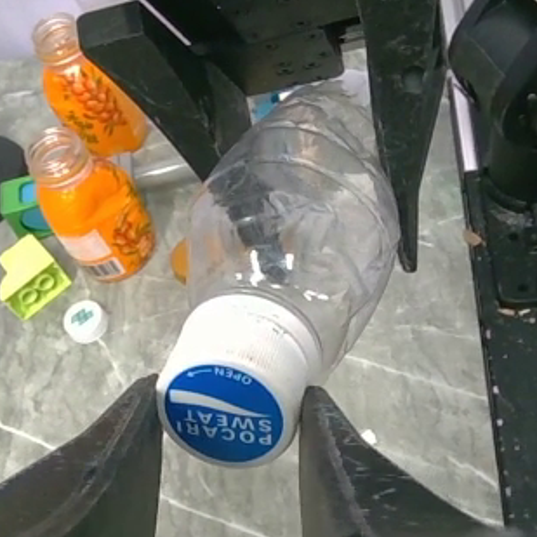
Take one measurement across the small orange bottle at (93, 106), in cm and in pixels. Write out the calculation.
Physical size ≈ 11.6 cm
Edges: (37, 28), (126, 152)
Size in pixels = √((126 − 37)² + (152 − 28)²) = 153 px
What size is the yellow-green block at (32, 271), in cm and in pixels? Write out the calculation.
Physical size ≈ 4.7 cm
Edges: (0, 298), (51, 257)
Size in pixels = √((51 − 0)² + (298 − 257)²) = 65 px
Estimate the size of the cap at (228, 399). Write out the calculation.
Physical size ≈ 3.5 cm
Edges: (206, 458), (267, 300)
Size in pixels = √((267 − 206)² + (458 − 300)²) = 169 px
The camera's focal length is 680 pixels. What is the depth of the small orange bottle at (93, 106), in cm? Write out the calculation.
Distance = focal length × physical size / size in pixels = 680 × 11.6 / 153 = 51.6 cm
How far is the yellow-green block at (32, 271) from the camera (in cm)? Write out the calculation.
Distance = focal length × physical size / size in pixels = 680 × 4.7 / 65 = 49.2 cm
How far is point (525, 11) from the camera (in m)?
0.355
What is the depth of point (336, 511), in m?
0.082
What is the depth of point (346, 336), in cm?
16.4
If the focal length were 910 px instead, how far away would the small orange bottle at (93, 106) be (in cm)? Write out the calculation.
Distance = focal length × physical size / size in pixels = 910 × 11.6 / 153 = 69.0 cm
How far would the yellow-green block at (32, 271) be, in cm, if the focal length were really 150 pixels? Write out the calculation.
Distance = focal length × physical size / size in pixels = 150 × 4.7 / 65 = 10.8 cm
